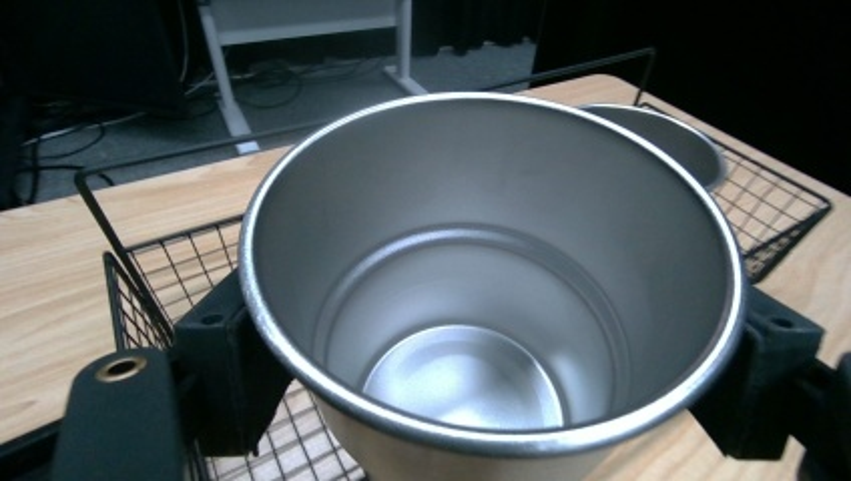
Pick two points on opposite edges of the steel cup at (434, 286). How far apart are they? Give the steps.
True size ≈ 6.7 cm
Edges: (241, 286), (747, 286)
Apparent size = 747 - 241 = 506 px
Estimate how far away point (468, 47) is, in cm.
218.8
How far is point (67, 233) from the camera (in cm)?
30.7
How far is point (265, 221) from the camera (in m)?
0.067
